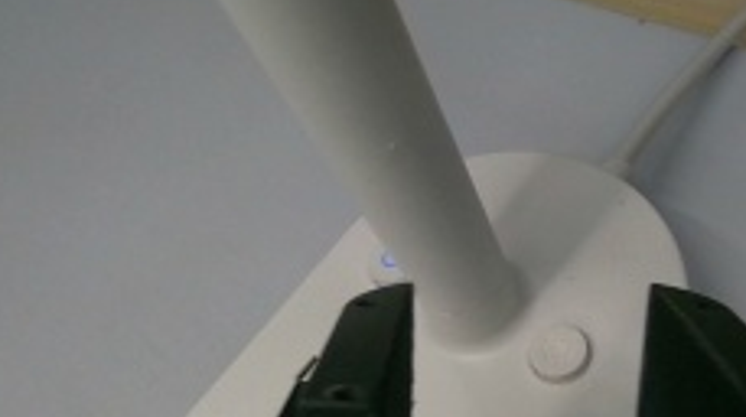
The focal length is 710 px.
Prompt: Along the viewing direction, how far away is the round button? Use millimetres. Roughly is fine. Number only.
Response: 160

Prompt: How wide is the round button, for grasping purposes? Use millimetres. Roughly is fine. Number only.
Response: 14

